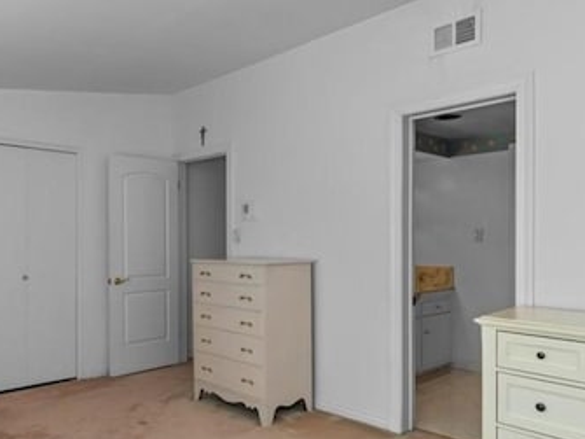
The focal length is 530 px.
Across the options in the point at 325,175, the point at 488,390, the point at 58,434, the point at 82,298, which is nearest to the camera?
the point at 488,390

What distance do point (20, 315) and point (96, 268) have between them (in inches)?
29.1

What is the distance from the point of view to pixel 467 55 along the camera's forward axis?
3.06m

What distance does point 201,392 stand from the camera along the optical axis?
153 inches

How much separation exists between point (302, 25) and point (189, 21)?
0.73 meters

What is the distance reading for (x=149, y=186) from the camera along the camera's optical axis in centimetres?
471

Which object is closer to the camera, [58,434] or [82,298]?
[58,434]

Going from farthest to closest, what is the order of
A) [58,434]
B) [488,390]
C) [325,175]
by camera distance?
[325,175]
[58,434]
[488,390]

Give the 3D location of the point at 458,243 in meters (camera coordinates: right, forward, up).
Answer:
(1.52, 5.23, -0.24)

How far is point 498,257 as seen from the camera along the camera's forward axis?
4.95 meters

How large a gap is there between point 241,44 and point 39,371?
3.01 meters

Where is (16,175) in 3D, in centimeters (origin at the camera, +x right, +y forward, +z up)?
(-220, 403, 35)

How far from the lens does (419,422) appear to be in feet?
11.5

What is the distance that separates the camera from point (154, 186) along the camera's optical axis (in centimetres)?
476

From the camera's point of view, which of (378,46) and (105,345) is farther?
(105,345)

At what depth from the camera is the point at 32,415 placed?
3399 mm

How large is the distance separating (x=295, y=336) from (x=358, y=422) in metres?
0.67

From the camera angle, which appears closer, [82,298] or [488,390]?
[488,390]

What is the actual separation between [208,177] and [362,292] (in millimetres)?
2604

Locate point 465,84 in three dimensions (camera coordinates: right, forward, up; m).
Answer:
(0.91, 3.05, 0.72)

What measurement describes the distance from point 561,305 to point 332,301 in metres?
1.38

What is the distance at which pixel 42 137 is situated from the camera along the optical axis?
4.19 m

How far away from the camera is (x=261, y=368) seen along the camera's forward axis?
3.39 metres
